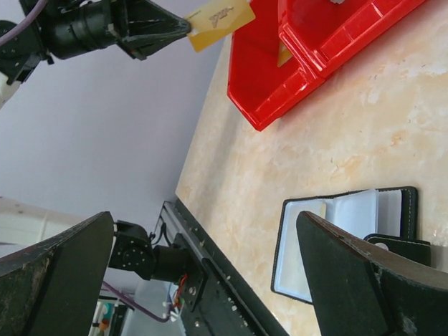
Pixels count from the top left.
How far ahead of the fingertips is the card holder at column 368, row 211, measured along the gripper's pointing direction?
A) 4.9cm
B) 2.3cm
A
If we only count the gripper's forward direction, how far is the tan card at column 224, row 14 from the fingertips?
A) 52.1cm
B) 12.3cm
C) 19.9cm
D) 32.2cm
D
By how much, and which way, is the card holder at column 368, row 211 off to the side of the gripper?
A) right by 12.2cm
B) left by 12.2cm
A
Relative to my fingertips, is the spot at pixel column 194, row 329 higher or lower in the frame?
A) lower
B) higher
A
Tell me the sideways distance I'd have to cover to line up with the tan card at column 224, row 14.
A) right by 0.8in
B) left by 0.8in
A
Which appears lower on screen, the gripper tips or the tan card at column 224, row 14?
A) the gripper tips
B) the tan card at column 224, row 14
A
